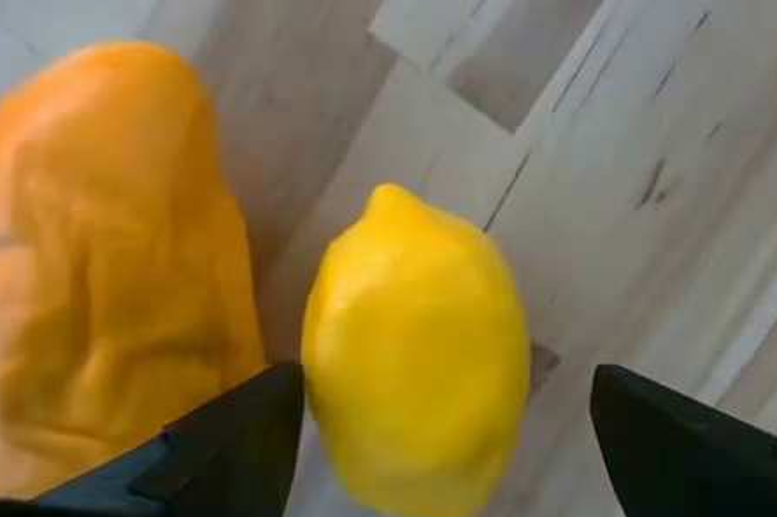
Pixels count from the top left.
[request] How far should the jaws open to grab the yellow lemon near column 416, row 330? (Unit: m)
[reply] 0.04 meters.
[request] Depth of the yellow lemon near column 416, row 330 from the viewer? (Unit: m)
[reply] 0.10 meters.
